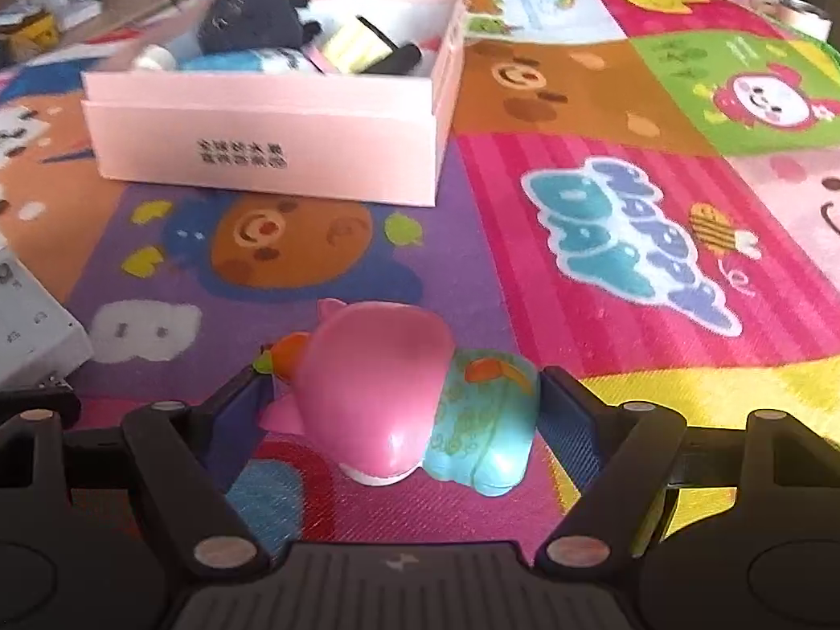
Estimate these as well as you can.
> What is the true length of the toy at <382, 390>, not its size in pixels?
Roughly 5.4 cm.
> When you look at this picture and think about how far things are from the camera, which would you say is nearer, the pink cardboard box or the toy at <382, 390>?
The toy, I think.
> How wide is the toy at <382, 390>, so I know how far to open the claw?
I'd estimate 3.8 cm.
